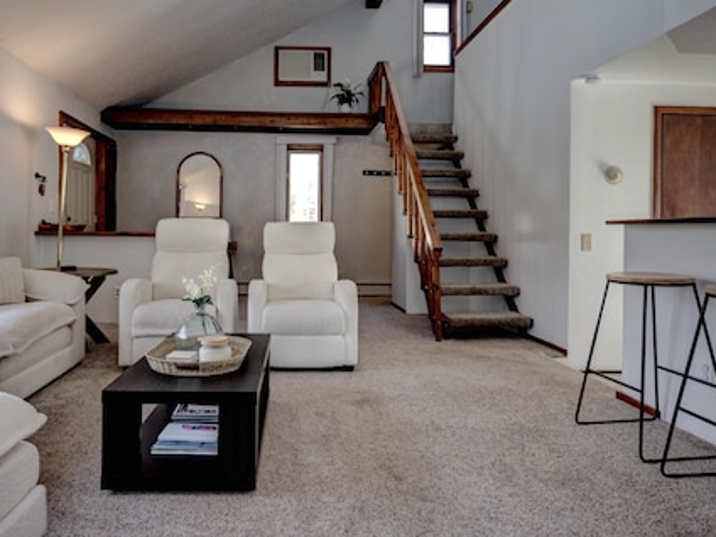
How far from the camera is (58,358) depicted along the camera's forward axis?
3.02 m

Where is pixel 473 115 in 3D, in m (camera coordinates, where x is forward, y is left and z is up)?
(5.89, -1.29, 1.76)

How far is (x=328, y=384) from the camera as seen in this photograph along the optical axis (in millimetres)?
3213

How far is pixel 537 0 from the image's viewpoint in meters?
4.23

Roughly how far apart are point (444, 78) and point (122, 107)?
4.72 metres

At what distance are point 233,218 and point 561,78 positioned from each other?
15.8ft

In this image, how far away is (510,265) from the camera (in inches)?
199

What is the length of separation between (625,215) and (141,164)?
6071 millimetres

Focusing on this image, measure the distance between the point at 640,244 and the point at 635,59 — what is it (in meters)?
1.20

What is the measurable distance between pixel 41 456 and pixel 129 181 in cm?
574

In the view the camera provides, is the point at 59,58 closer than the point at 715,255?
No

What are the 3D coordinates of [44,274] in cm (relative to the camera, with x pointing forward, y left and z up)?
(332, 217, -4)

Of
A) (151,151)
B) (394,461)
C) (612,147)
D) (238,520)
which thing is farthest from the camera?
(151,151)

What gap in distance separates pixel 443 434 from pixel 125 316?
2.13 m

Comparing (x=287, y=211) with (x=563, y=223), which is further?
(x=287, y=211)

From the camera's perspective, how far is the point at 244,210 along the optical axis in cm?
732

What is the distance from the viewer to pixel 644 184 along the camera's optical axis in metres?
3.91

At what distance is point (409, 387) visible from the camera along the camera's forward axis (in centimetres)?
320

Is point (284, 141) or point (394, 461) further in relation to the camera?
point (284, 141)

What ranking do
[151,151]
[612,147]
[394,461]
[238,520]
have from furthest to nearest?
[151,151] > [612,147] > [394,461] > [238,520]

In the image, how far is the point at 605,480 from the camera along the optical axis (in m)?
2.15

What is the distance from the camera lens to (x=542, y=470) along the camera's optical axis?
2206 mm

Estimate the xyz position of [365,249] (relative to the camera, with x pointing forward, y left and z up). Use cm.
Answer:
(758, -8, 30)
